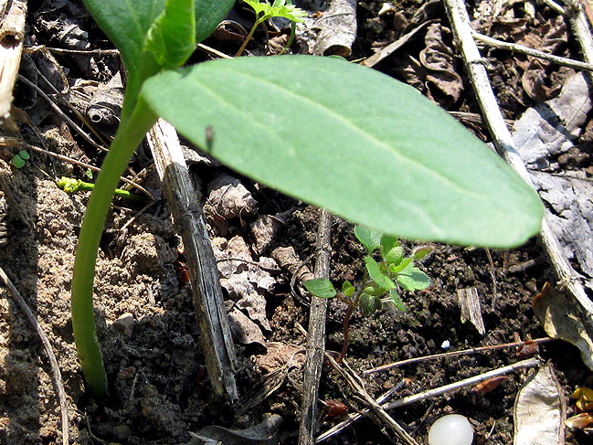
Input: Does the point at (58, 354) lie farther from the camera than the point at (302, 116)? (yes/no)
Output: yes
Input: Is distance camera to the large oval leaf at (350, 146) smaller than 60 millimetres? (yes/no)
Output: no
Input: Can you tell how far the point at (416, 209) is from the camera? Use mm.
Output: 126 millimetres
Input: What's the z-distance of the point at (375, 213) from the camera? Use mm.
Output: 124 millimetres
